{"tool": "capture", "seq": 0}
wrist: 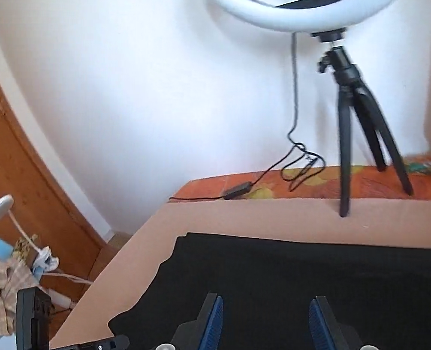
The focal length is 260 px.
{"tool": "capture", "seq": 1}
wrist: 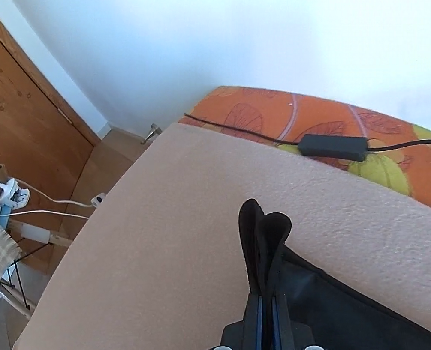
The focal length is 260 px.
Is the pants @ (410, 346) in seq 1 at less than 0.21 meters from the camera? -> Yes
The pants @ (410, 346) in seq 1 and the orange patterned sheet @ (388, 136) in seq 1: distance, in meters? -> 0.196 meters
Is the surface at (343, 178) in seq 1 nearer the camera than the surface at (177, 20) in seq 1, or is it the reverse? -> The surface at (343, 178) in seq 1 is nearer the lens.
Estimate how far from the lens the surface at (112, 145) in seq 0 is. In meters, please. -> Its depth is about 0.911 meters.
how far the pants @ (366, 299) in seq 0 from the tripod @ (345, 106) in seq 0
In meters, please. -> They're about 0.208 meters apart.
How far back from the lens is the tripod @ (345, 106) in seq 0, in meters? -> The camera is 0.269 meters from the tripod @ (345, 106) in seq 0.
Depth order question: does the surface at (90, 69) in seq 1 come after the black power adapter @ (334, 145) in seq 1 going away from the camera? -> Yes
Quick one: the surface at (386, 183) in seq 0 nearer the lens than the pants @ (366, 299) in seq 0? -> No
